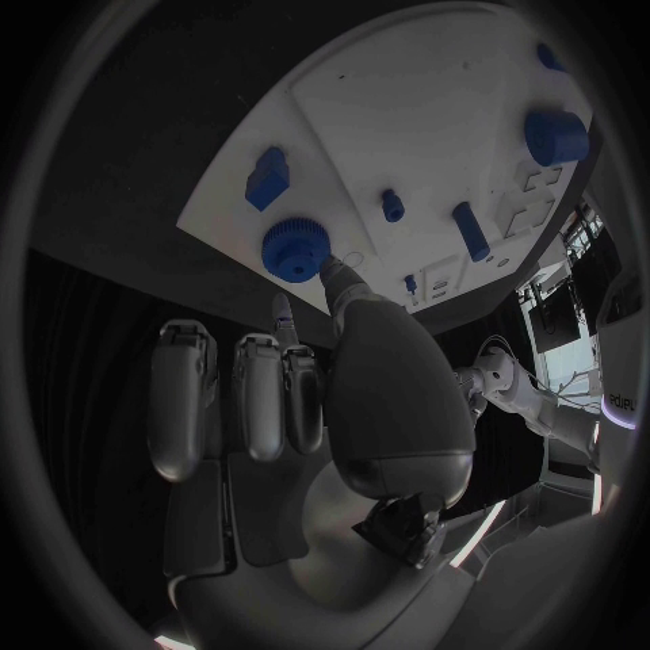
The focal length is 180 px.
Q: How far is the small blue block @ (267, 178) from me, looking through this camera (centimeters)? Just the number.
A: 7.5
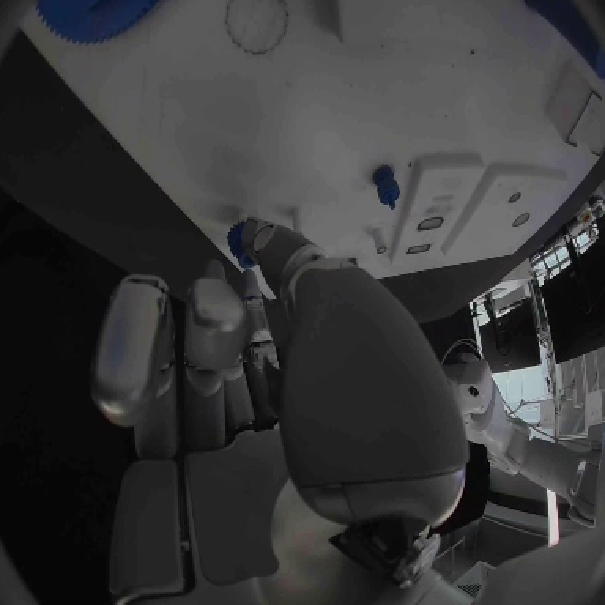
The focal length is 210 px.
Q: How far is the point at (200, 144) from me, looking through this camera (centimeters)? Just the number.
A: 9.1
